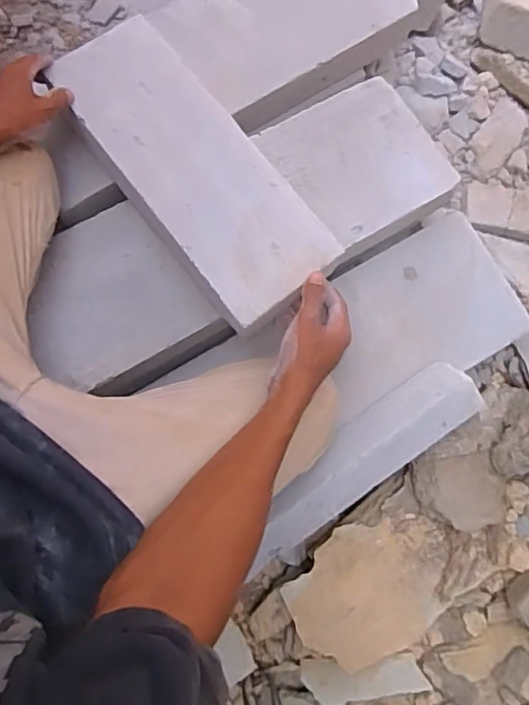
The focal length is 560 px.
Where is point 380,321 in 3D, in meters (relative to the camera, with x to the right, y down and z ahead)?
(0.155, -0.043, 0.774)

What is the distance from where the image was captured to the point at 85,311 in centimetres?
67.4

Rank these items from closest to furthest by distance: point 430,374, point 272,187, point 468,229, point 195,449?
point 195,449
point 272,187
point 430,374
point 468,229

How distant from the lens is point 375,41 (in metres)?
0.816

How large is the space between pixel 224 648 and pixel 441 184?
68.5cm

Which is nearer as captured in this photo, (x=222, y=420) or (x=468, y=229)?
(x=222, y=420)

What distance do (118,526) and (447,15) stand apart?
1.026 metres

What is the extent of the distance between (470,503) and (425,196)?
39.3 cm

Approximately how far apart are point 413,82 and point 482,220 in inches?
10.27

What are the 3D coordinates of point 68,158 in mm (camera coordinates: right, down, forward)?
(-261, -259, 721)

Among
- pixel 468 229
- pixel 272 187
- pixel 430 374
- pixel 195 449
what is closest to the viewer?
pixel 195 449

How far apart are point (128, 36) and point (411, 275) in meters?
0.490

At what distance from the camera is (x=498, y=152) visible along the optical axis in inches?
38.04

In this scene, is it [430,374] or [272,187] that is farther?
[430,374]

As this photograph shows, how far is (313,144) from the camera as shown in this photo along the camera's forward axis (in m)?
0.747

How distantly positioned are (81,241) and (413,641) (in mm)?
654

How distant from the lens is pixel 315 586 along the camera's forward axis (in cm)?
74.8

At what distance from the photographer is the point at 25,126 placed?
1.884 ft

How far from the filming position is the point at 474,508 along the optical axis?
742mm

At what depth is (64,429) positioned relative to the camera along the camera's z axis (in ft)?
1.694

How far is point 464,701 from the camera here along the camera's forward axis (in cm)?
73.0

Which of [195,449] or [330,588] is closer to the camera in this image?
[195,449]

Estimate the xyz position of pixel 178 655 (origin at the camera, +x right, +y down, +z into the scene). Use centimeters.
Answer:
(-4.8, 16.6, 32.2)
